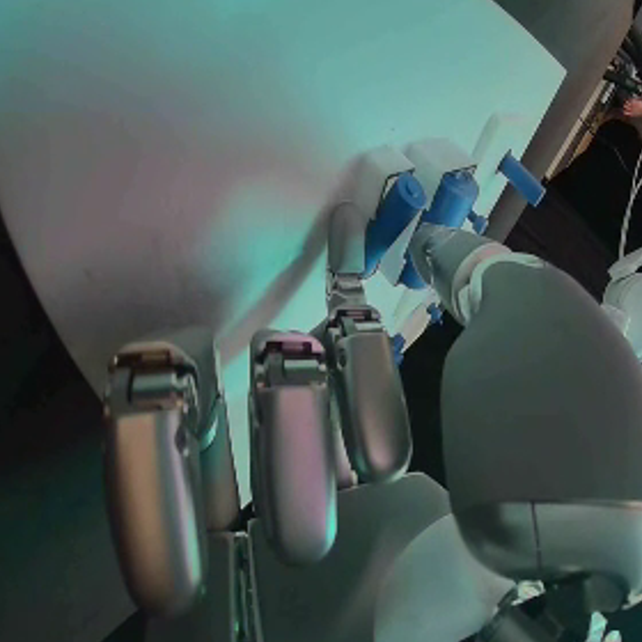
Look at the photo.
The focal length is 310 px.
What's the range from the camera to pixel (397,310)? 11.0 inches
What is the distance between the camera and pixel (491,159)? 7.3 inches
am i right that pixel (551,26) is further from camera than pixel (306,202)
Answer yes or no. yes
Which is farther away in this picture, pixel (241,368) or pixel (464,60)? pixel (241,368)
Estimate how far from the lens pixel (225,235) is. 3.7 inches
